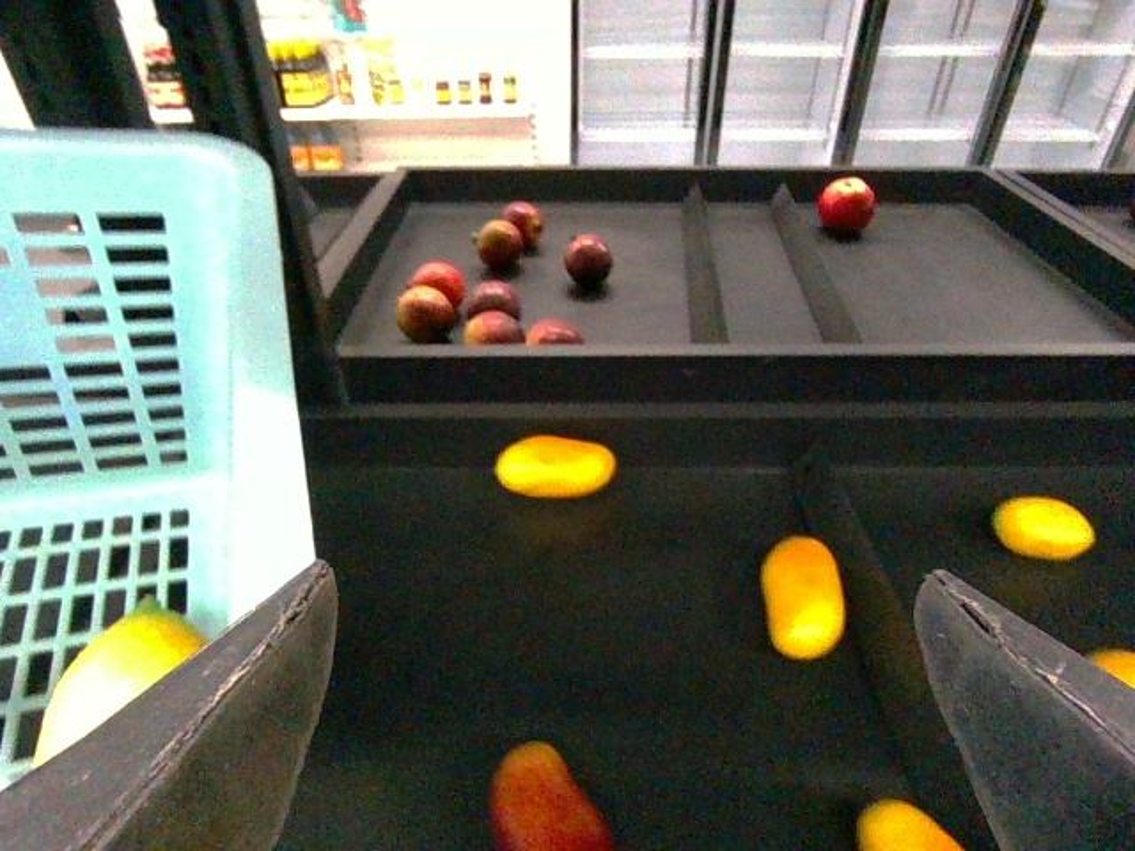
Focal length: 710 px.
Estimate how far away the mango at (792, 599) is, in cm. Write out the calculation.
Real size ~ 6.4 cm
Opposite edges: (764, 604), (841, 591)
Size in pixels = sqrt((841 - 764)**2 + (604 - 591)**2) = 78 px
Distance = focal length * real size / size in pixels = 710 * 6.4 / 78 = 58.3 cm
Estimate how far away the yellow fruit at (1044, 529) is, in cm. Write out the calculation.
Real size ~ 5.8 cm
Opposite edges: (1044, 497), (1044, 557)
Size in pixels = 557 - 497 = 60 px
Distance = focal length * real size / size in pixels = 710 * 5.8 / 60 = 68.6 cm
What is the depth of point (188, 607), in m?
0.332
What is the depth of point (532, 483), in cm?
72.4
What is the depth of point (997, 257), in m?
1.207
